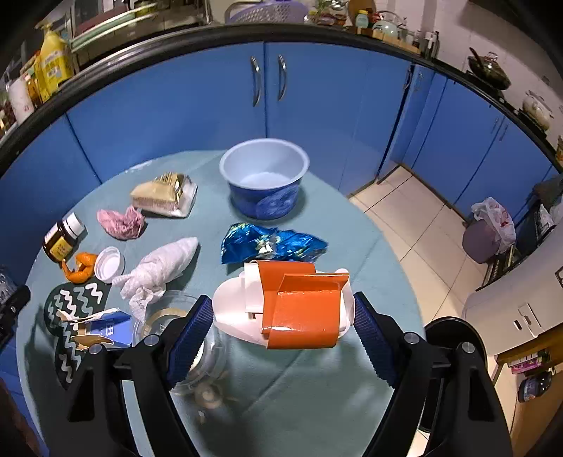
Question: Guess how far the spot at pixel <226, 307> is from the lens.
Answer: Approx. 10.5 cm

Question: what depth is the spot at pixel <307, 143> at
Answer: Approx. 58.6 cm

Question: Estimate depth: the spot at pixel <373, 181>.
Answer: Approx. 116.5 cm

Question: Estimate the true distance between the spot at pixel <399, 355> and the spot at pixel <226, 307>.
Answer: Approx. 8.3 cm

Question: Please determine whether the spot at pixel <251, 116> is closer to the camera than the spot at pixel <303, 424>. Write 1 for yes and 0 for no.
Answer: 0

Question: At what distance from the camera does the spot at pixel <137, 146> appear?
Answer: Approx. 29.3 cm

